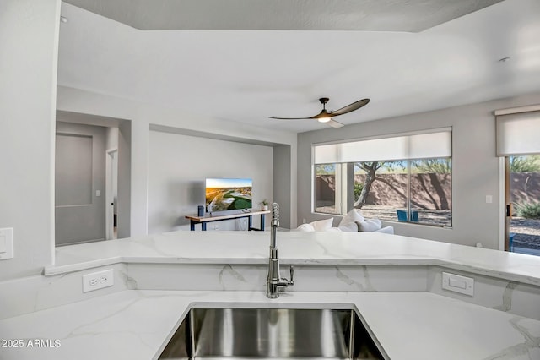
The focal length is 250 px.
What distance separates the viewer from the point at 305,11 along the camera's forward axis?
50.9 inches

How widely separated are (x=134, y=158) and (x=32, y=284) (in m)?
3.17

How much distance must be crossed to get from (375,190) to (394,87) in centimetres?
247

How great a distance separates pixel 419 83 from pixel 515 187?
7.19 ft

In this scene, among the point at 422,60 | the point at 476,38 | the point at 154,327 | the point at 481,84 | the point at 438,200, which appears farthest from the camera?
the point at 438,200

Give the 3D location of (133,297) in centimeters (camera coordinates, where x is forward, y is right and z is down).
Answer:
(105, -57, 50)

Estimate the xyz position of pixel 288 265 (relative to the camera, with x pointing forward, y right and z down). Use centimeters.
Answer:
(115, 8, 39)

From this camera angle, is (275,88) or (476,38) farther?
(275,88)

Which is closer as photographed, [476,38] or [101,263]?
[101,263]

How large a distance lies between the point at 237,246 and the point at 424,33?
2187 millimetres

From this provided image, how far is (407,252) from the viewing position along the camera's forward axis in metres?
1.24

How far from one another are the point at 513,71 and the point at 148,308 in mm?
3890

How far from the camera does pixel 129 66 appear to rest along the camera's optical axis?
264 centimetres

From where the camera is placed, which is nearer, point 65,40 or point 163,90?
point 65,40

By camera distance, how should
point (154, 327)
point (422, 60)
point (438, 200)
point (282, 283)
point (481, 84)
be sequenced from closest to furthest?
1. point (154, 327)
2. point (282, 283)
3. point (422, 60)
4. point (481, 84)
5. point (438, 200)

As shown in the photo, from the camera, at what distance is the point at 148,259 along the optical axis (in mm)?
1121

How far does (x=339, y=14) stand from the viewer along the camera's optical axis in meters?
1.31

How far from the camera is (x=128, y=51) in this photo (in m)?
2.33

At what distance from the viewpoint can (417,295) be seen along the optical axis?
111 centimetres

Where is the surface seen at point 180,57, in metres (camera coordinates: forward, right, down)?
(2.42, -0.86, -1.19)

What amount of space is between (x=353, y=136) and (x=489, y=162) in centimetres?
229

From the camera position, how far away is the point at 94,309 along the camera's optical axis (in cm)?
95

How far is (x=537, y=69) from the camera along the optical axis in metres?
2.62
